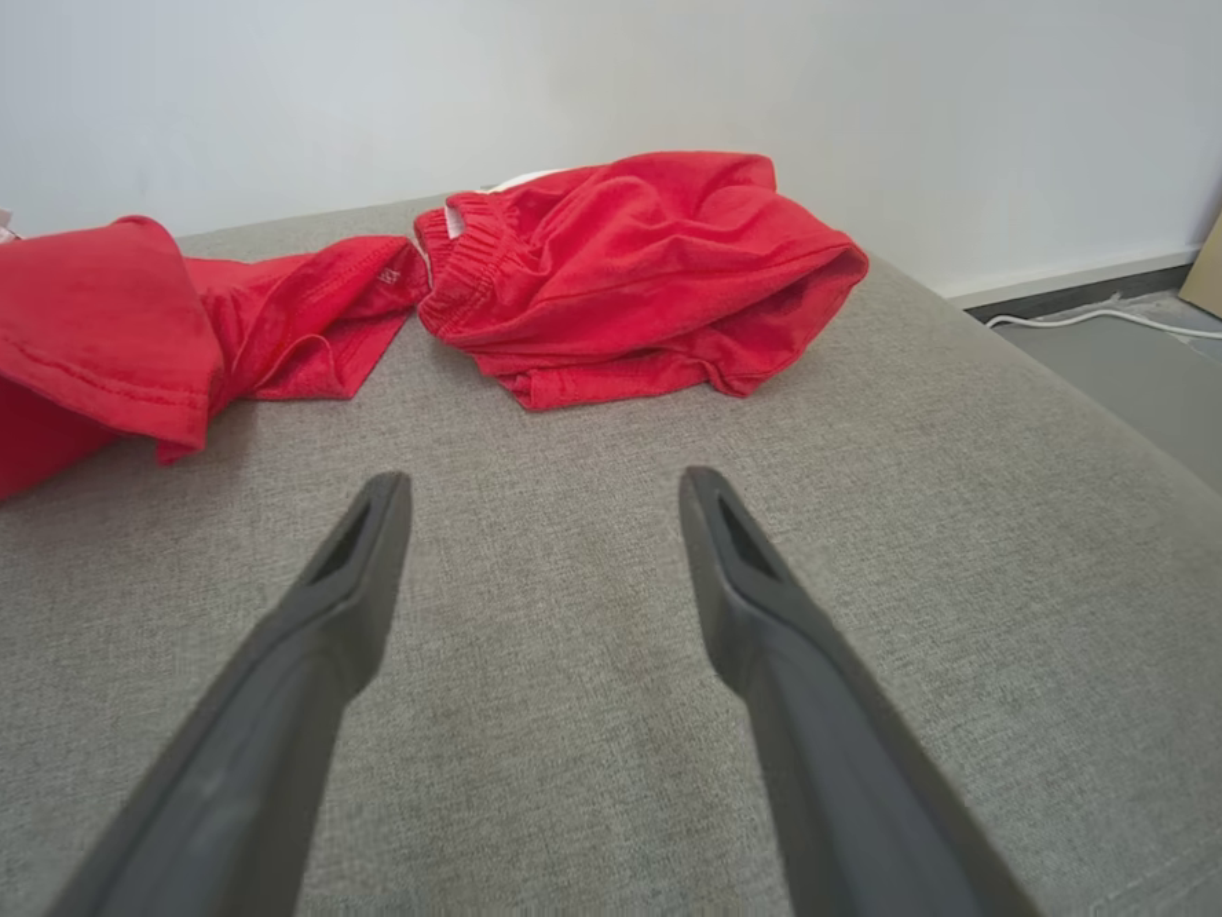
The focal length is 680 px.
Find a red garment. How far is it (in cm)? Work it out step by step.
Position in the image: (639, 278)
Edges: (432, 292), (868, 263)
Size in pixels = √((868 - 432)² + (292 - 263)²) = 437 px
Actual size ≈ 14.8 cm
Distance = focal length × actual size / size in pixels = 680 × 14.8 / 437 = 23.0 cm
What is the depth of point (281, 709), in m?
0.069
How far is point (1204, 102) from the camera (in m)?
0.739
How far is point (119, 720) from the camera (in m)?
0.171
